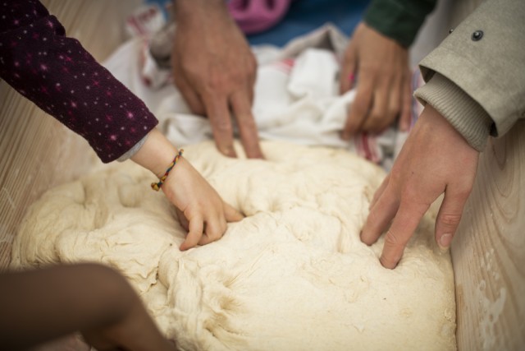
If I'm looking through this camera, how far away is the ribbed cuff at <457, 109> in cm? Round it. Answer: Roughly 46 centimeters from the viewpoint.
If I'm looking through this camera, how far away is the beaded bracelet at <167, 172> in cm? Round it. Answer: Roughly 55 centimeters from the viewpoint.
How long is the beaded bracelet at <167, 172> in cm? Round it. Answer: About 5 centimeters, I think.
